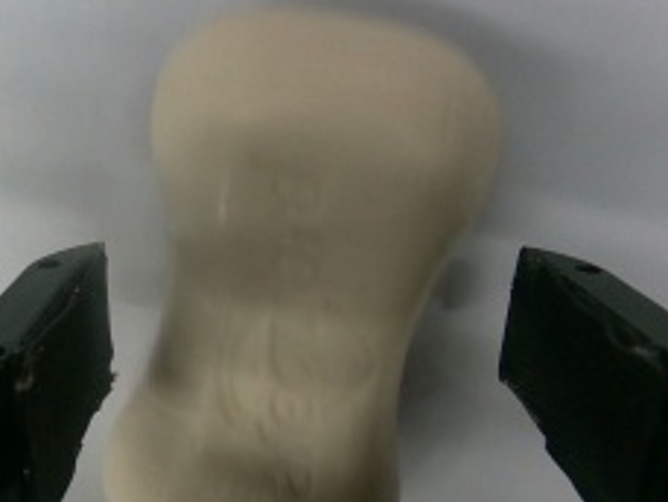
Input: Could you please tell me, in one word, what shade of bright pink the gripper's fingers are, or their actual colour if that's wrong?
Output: Black
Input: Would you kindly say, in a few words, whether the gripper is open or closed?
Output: It is open
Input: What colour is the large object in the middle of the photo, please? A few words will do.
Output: Beige or light tan
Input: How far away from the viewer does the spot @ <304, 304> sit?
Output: roughly 9.6 centimeters
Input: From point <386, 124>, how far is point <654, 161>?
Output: roughly 5.9 centimeters
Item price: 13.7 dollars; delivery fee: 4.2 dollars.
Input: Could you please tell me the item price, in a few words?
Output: 13.7 dollars
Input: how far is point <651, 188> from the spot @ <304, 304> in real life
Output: roughly 7.0 centimeters
